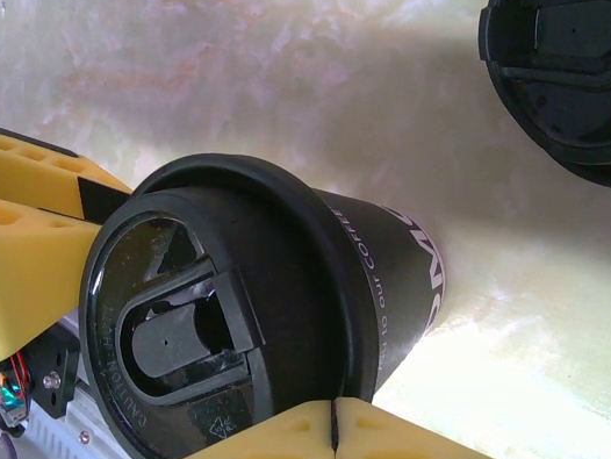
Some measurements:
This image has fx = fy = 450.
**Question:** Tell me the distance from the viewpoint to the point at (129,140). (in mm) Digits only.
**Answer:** 303

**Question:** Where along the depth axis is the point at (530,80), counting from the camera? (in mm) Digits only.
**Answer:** 133

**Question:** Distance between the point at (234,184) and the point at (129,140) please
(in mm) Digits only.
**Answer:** 219

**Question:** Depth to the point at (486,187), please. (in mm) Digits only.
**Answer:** 180

